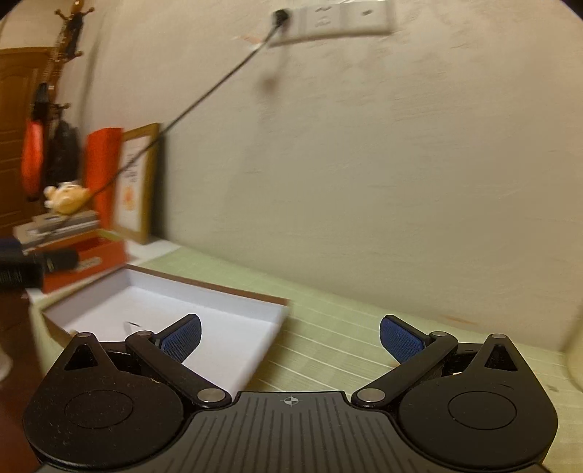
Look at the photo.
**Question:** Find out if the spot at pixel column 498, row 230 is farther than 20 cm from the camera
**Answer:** Yep.

